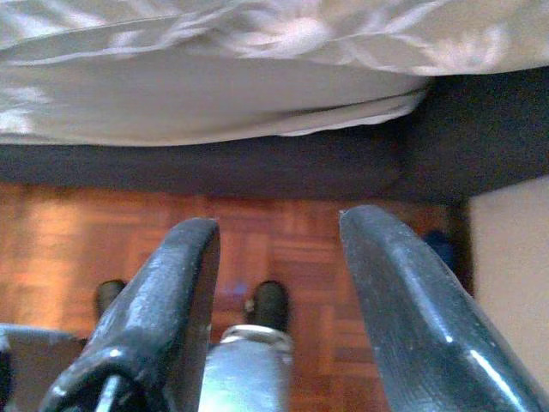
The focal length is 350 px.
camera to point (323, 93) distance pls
roughly 327 millimeters
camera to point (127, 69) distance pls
roughly 279 millimeters
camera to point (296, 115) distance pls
roughly 381 millimeters
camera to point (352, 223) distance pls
roughly 96 millimeters
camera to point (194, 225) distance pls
roughly 87 millimeters
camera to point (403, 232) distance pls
roughly 76 millimeters
